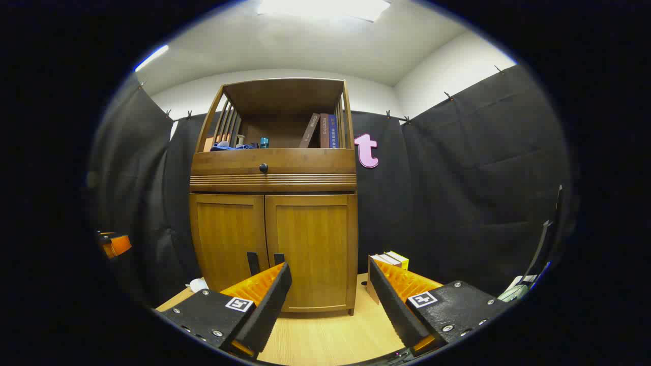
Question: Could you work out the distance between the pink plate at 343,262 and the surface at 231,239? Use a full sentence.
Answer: I don't see any pink plate in this image.

Question: Give the pixel coordinates of the open shelf.
Answer: 279,132

Question: Find the drawer knob. Give the pixel, then the depth in cm.
Answer: 263,168, 45.1 cm

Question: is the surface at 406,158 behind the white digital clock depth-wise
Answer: I don't see the white digital clock anywhere in the frame.

